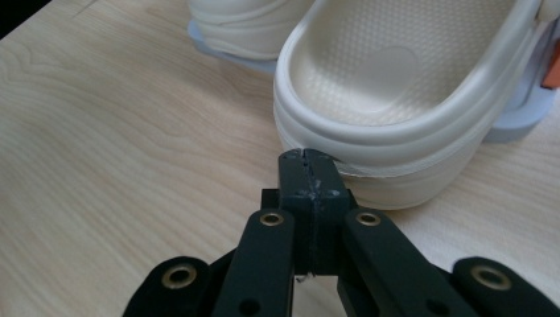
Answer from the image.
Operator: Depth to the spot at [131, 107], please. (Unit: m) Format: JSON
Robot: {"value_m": 0.22}
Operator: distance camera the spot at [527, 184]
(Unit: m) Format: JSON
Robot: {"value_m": 0.13}
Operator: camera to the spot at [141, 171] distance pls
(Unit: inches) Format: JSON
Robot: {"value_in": 7}
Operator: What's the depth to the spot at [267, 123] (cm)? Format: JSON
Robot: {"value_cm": 18}
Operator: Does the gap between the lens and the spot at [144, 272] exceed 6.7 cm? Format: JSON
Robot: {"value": true}
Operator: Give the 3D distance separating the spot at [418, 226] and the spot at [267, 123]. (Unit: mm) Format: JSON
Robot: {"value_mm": 101}
